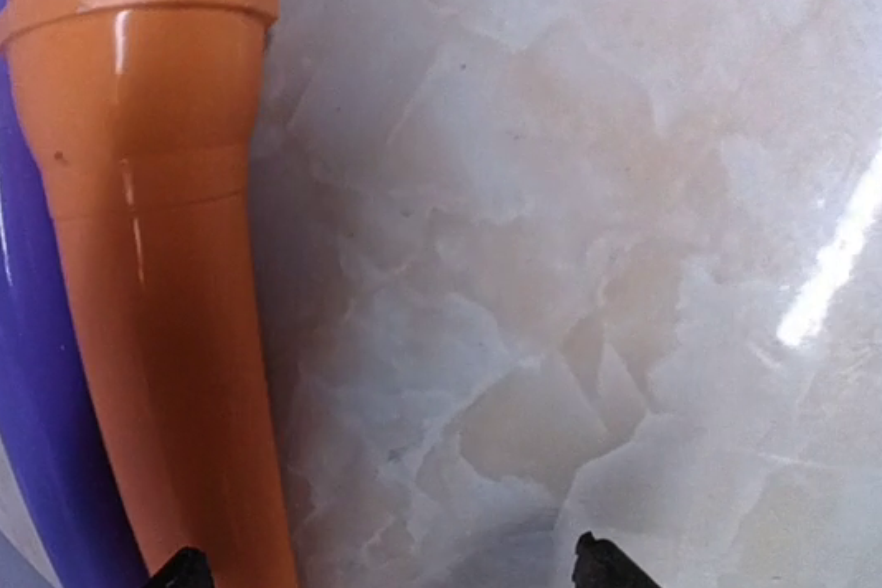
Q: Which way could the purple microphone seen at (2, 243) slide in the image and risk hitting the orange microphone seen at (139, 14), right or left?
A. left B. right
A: B.
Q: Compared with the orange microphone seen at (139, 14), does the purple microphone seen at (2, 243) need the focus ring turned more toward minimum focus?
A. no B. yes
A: A.
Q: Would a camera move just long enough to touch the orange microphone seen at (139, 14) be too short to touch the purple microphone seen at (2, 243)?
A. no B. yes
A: B.
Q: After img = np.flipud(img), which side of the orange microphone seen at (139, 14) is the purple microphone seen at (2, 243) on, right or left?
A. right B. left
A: B.
